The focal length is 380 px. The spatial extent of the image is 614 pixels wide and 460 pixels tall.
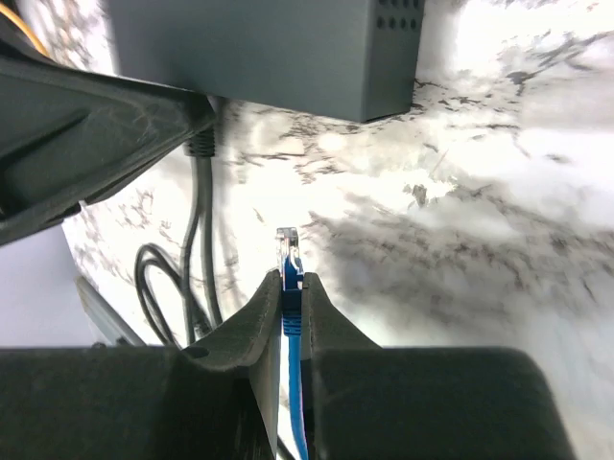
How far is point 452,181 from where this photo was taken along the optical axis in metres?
0.11

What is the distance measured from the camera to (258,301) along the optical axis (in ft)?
0.36

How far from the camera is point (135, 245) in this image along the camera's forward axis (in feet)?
1.16

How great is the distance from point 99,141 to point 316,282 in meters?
0.09

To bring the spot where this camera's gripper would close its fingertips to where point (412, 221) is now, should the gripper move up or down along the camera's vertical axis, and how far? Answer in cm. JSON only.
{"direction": "up", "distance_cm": 2.3}

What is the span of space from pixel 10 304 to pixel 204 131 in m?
0.63

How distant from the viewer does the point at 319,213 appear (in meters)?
0.16

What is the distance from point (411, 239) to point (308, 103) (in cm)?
5.8

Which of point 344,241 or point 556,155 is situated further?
point 344,241

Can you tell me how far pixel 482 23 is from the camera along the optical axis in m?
0.09

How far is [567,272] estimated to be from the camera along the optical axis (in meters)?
0.10

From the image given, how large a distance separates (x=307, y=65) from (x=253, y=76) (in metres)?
0.02

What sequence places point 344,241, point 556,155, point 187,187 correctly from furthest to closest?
point 187,187 > point 344,241 > point 556,155

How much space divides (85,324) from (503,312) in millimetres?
777

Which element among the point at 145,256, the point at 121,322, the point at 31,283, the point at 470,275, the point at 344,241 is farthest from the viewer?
the point at 31,283

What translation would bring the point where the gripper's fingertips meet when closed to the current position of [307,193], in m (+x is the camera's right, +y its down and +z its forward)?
(0.005, -0.036, 0.011)

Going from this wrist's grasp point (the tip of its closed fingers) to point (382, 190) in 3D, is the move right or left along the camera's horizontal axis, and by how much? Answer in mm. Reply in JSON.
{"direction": "right", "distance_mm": 32}

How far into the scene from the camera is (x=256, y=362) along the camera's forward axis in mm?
65

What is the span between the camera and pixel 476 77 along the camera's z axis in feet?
0.32

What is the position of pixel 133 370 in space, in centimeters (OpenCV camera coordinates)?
(-1.5, 1.2, 3.2)

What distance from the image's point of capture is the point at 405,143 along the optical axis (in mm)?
120

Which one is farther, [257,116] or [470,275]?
[257,116]

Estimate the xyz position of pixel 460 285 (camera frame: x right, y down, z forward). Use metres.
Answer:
(0.049, 0.017, 0.123)

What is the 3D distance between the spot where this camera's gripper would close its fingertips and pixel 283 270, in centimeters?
1.5

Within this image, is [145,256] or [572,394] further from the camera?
[145,256]

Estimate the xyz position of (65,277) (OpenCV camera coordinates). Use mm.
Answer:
(-426, 79, 651)
